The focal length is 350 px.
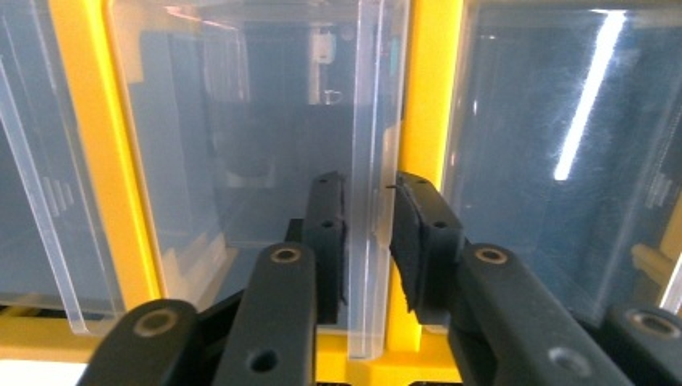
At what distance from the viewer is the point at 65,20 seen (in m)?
0.08

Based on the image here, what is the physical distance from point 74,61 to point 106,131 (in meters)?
0.02

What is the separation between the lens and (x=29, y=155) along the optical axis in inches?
4.01

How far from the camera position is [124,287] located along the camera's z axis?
0.11 meters

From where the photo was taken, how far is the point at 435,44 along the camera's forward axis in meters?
0.08

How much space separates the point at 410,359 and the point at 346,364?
0.02 m

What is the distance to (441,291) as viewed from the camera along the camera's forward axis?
2.90 inches

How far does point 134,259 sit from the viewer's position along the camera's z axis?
0.334ft

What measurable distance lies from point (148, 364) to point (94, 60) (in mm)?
75

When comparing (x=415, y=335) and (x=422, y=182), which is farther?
(x=415, y=335)

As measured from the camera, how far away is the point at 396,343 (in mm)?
109

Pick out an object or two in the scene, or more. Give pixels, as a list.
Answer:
- clear drawer (242, 161)

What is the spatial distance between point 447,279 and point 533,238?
4.79 inches

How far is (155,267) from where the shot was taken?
104 mm

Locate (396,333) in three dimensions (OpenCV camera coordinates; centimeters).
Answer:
(1.7, 4.3, 10.6)

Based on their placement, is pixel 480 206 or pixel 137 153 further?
pixel 480 206

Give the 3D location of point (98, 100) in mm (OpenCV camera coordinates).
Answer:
(-61, -23, 88)

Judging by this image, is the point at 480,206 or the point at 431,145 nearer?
the point at 431,145
